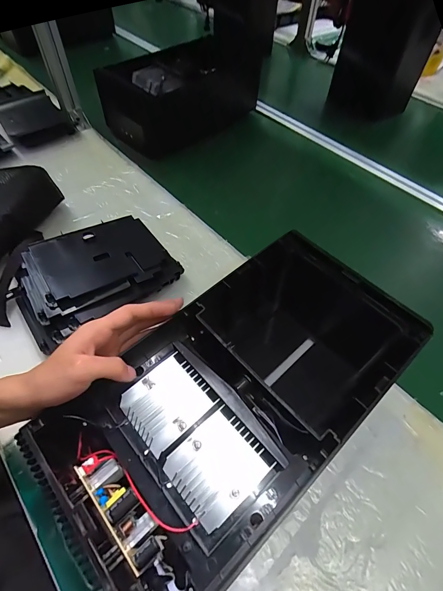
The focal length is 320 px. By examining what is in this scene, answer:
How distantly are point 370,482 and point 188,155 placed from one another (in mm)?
761

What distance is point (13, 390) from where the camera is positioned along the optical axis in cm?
27.1

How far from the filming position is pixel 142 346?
326 mm

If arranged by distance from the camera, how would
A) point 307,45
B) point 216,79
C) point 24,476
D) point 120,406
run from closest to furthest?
point 120,406, point 24,476, point 216,79, point 307,45

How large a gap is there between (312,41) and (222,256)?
1066 mm

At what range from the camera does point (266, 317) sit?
464mm

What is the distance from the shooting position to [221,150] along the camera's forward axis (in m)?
0.871

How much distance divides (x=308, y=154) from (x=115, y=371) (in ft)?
3.330

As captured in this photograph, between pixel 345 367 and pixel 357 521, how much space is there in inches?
6.58

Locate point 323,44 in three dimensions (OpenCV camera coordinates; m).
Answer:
(0.375, -0.920, 1.165)

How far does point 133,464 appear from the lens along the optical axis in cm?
28.7

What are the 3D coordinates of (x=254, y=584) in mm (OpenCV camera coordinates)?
(33, 285, 314)

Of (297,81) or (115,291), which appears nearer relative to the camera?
(115,291)

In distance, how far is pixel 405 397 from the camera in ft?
1.365

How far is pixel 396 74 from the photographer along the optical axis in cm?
80.6

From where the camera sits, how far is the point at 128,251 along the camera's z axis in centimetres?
47.6

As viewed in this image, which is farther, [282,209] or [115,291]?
[282,209]

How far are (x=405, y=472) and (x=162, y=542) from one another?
27.6 centimetres

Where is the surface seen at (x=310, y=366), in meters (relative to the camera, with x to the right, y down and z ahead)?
(0.121, 0.096, 0.433)

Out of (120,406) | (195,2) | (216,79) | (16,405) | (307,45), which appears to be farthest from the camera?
(195,2)

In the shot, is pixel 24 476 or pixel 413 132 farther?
pixel 413 132

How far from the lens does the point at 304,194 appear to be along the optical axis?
1152mm

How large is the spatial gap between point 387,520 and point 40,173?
71.3cm
